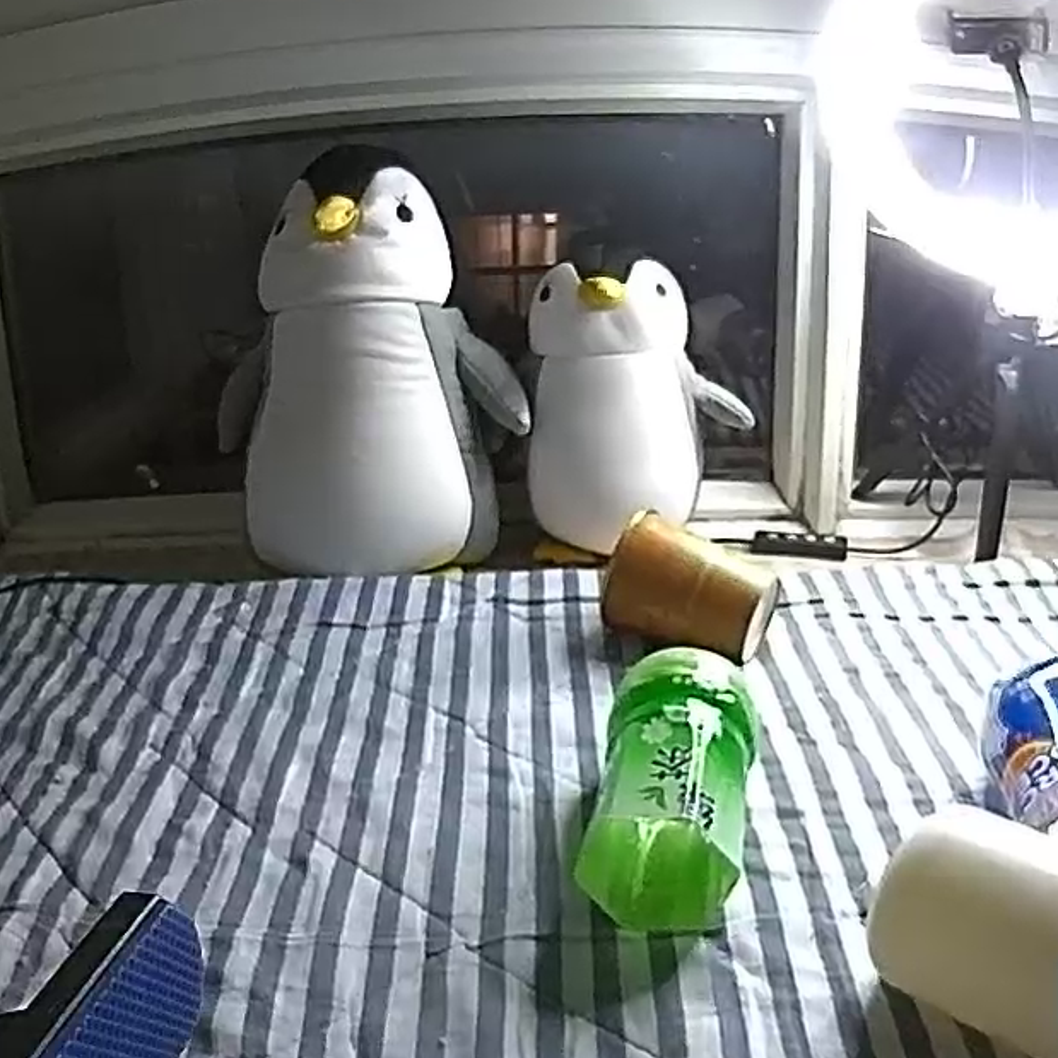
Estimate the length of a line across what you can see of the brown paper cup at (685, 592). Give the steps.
Physical span ≈ 9.2 cm
Endpoints: (610, 559), (764, 628)
Span in the image = √((764 − 610)² + (628 − 559)²) = 169 px
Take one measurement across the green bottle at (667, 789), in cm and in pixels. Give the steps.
Physical span ≈ 5.4 cm
Endpoints: (603, 775), (741, 807)
Span in the image = √((741 − 603)² + (807 − 775)²) = 142 px
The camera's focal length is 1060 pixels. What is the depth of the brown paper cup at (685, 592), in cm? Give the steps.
Distance from the camera = focal length × physical span / span in the image = 1060 × 9.2 / 169 = 57.7 cm
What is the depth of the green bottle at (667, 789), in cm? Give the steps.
Distance from the camera = focal length × physical span / span in the image = 1060 × 5.4 / 142 = 40.3 cm
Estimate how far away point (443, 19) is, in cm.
62.2
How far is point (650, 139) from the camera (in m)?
0.715
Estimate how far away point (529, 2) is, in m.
0.620
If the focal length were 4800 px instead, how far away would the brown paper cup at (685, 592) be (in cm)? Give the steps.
Distance from the camera = focal length × physical span / span in the image = 4800 × 9.2 / 169 = 261.3 cm
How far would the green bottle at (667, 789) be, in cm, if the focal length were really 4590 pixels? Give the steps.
Distance from the camera = focal length × physical span / span in the image = 4590 × 5.4 / 142 = 174.5 cm
